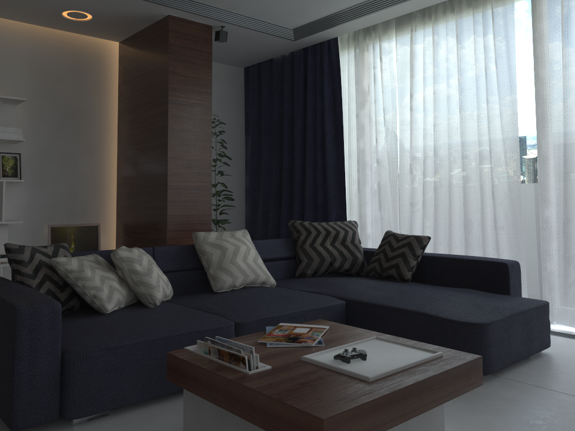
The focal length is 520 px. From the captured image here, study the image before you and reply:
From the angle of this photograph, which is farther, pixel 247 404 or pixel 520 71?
pixel 520 71

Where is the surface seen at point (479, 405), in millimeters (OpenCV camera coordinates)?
(834, 822, 2352)

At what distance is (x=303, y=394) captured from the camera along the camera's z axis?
1527 mm

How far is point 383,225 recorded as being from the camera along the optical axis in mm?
4840

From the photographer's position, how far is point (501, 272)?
3.37 metres

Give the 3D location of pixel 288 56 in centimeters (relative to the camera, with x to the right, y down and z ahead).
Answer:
(2, -177, 566)

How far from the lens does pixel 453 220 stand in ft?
14.2

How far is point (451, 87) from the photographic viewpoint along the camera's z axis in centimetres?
430

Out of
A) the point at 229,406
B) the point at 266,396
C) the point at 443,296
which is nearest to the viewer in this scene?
the point at 266,396

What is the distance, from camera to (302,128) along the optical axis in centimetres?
554

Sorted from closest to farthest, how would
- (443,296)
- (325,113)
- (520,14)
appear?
(443,296) → (520,14) → (325,113)

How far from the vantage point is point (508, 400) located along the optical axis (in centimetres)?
241

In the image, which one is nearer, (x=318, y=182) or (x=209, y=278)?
(x=209, y=278)

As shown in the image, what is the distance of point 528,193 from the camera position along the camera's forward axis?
3.97m

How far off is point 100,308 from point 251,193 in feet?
12.0

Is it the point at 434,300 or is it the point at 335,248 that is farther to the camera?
the point at 335,248

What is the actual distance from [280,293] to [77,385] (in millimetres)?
1416

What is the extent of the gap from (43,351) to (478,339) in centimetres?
197

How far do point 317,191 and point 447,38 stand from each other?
1952 mm

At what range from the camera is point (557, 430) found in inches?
82.9

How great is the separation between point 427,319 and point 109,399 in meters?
1.61

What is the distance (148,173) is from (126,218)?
0.62 m

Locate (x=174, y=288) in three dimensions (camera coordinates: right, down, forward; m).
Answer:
(-0.73, 0.46, 3.40)
